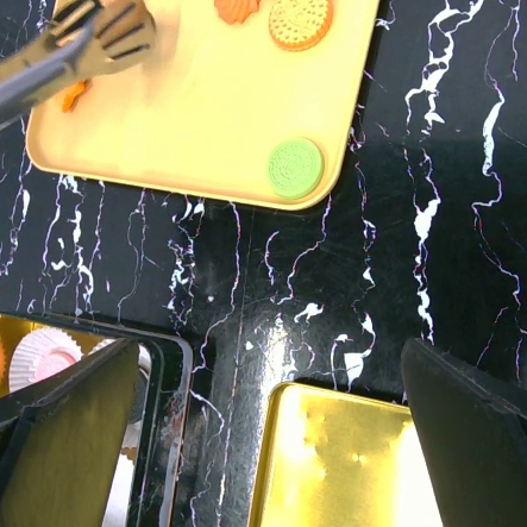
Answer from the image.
Which side of the frame, right or left, holds the gold metal tin at (344, 501)?
Options: right | left
right
Which image direction, right or left, takes a centred tool toward the gold metal tin at (344, 501)?
Options: right | left
right
